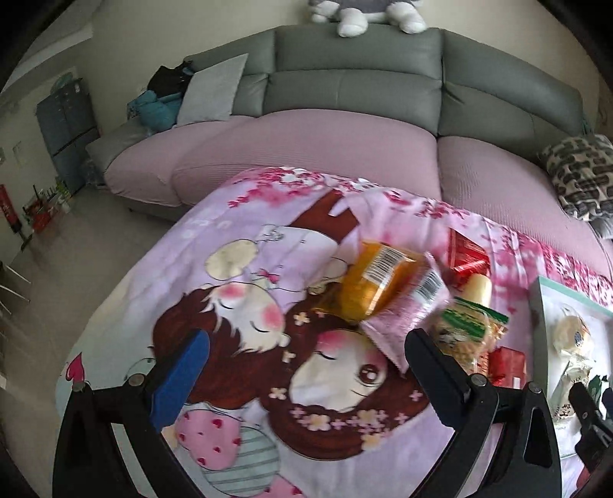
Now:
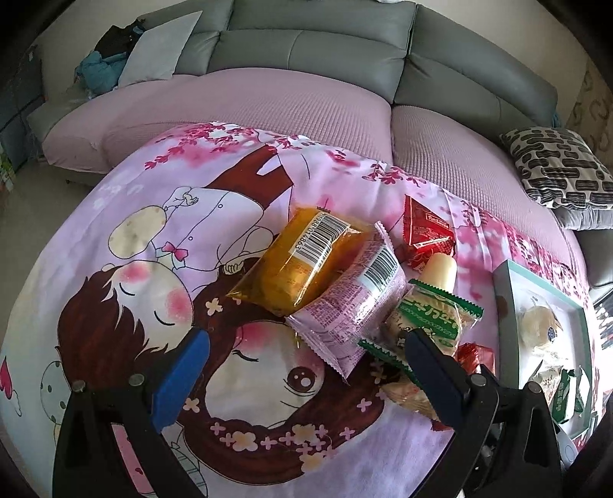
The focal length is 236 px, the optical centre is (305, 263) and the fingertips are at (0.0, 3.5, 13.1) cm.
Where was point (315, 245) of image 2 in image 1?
[381, 270]
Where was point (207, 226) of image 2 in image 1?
[293, 257]
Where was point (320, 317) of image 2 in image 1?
[385, 322]
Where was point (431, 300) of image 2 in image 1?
[466, 309]
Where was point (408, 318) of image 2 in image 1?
[448, 321]
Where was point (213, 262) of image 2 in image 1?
[301, 285]
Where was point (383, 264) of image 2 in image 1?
[431, 283]
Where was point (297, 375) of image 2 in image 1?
[365, 371]
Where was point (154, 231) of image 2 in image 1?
[248, 259]
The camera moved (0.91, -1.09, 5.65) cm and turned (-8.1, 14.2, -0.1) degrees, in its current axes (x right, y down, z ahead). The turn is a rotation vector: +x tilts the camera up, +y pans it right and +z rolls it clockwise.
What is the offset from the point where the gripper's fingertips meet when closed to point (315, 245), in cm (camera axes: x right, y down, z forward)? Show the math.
Same point in image 1: (381, 270)
Lens distortion: small
With the camera's turn undone = (381, 270) rotated by (8.1, -14.2, 0.1) degrees = (320, 237)
Parallax in y = 237 - 245 = -8 px, too small to triangulate
Depth by eye ≈ 15.3 cm
Right of the camera = (x - centre x) × depth / focal length = (315 - 305) × 15.3 / 236 = 0.6 cm
Down from the camera = (y - centre y) × depth / focal length = (245 - 263) × 15.3 / 236 = -1.2 cm
From the fingertips = (right, down, depth) - fingertips = (0.6, -1.2, 15.3) - (0.0, 3.5, 13.1) = (0.6, -4.7, 2.2) cm
Between the fingers? no
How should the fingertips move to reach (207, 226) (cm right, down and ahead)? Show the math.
Same point in image 1: (293, 257)
Lens distortion: too large to triangulate
Depth by eye ≈ 19.3 cm
Right of the camera ≈ -8.7 cm
Down from the camera ≈ -3.3 cm
From the fingertips = (right, down, depth) - fingertips = (-8.7, -3.3, 19.3) - (0.0, 3.5, 13.1) = (-8.7, -6.8, 6.2) cm
Between the fingers? no
